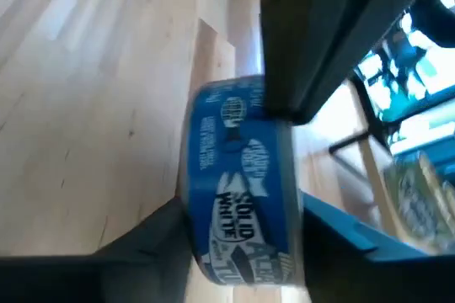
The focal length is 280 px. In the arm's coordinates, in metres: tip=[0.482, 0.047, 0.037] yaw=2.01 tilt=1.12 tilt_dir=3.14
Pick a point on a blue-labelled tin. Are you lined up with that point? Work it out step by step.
Blue-labelled tin: pixel (238, 176)
Going straight down, the gripper lands at: (180, 226)
Offset right in the picture: about -0.026 m, ignoring height (the point only appears right of the landing spot because of the viewpoint)
Offset up in the picture: about -0.009 m, ignoring height (the point only appears above the landing spot because of the viewpoint)
Picture right, in the arm's axes = (cos(yaw), sin(yaw)) = (cos(2.01), sin(2.01)) = (-0.425, 0.905)
Picture up, in the arm's axes = (-sin(yaw), cos(yaw)) = (-0.905, -0.425)
Move = offset right * picture right + offset up * picture up = -0.026 * (-0.425, 0.905) + (-0.009) * (-0.905, -0.425) = (0.019, -0.020) m
Goal = tip + move = (0.482, 0.047) + (0.019, -0.020) = (0.501, 0.027) m
Length of the move = sqrt(0.019^2 + (-0.020)^2) = 0.028 m
Lined up (within 0.02 m)? 0.028 >= 0.02, so no
